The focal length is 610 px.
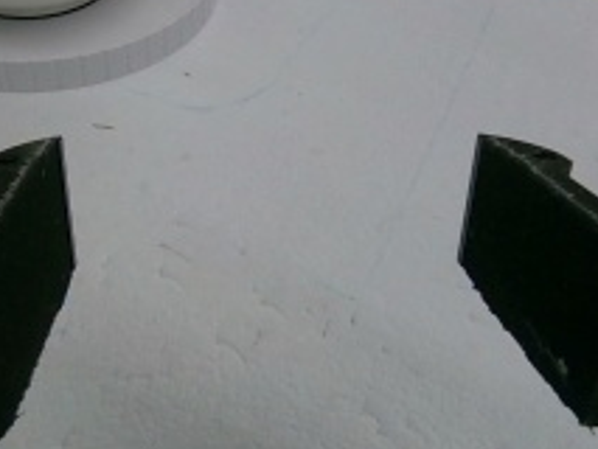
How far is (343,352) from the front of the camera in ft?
0.605

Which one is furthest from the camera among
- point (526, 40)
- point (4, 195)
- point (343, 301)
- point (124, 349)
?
point (526, 40)

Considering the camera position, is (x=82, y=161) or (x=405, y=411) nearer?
(x=405, y=411)

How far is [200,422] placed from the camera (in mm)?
163

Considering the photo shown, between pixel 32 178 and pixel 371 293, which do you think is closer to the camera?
pixel 32 178

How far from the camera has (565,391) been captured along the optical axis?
0.306 feet

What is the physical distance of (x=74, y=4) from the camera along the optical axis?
0.246 m

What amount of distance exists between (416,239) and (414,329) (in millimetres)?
36

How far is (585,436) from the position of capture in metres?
0.179

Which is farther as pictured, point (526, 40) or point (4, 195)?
point (526, 40)

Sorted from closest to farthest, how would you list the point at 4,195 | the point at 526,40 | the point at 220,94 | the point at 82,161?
1. the point at 4,195
2. the point at 82,161
3. the point at 220,94
4. the point at 526,40

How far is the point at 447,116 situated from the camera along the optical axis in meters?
0.264

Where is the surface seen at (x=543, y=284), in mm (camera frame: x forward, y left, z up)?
(97, -36, -9)

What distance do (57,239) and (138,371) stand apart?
7.9 cm

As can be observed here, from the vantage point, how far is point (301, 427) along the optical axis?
167 mm

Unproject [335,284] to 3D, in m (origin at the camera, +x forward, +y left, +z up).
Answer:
(0.199, -0.011, -0.019)

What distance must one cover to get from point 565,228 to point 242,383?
0.106 metres

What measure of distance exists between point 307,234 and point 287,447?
0.074m

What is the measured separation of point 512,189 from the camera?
10.5 centimetres

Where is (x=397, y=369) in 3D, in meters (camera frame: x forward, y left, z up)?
(0.184, -0.028, -0.042)

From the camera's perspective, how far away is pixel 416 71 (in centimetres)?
28.2

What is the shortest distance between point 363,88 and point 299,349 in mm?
132

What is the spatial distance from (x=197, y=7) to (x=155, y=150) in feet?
0.288
